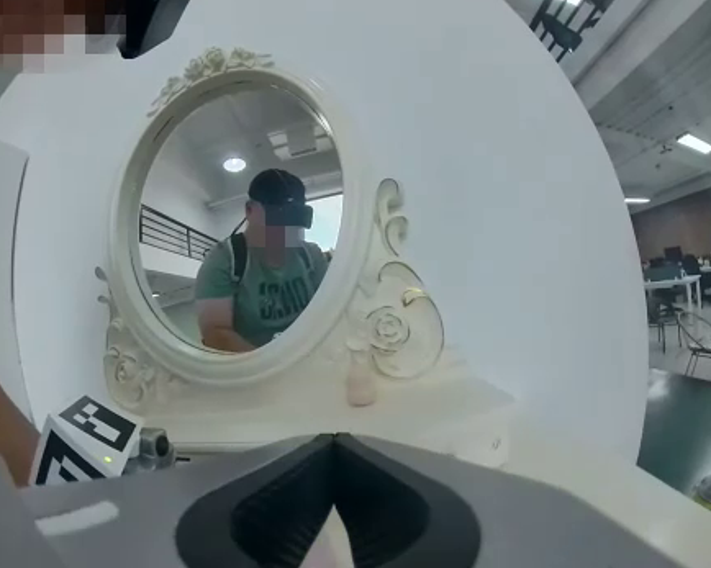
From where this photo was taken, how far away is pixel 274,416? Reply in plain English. The depth is 33.8 cm.
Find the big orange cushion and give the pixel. I don't see a big orange cushion.
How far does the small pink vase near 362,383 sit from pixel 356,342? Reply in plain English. Just about 6.2 cm.
